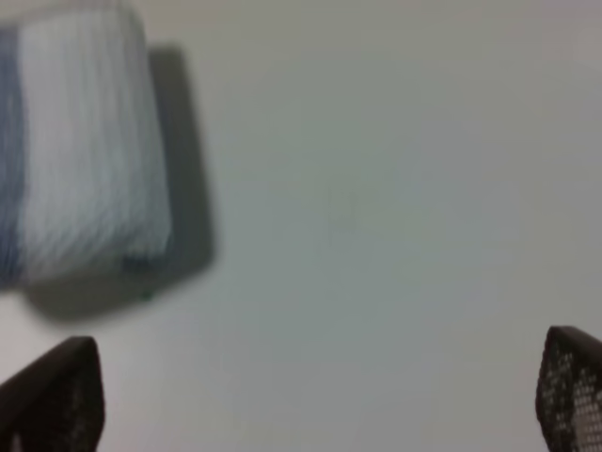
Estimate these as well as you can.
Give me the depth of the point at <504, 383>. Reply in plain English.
The camera is 0.364 m from the point at <504, 383>.

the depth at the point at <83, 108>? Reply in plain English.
Roughly 0.386 m from the viewpoint.

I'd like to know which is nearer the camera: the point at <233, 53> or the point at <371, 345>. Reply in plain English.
The point at <371, 345> is closer.

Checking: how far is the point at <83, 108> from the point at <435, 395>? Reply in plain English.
0.297 m or so.

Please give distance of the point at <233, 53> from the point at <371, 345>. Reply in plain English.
0.255 m or so.

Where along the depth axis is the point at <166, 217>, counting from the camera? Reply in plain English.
The depth is 0.385 m.

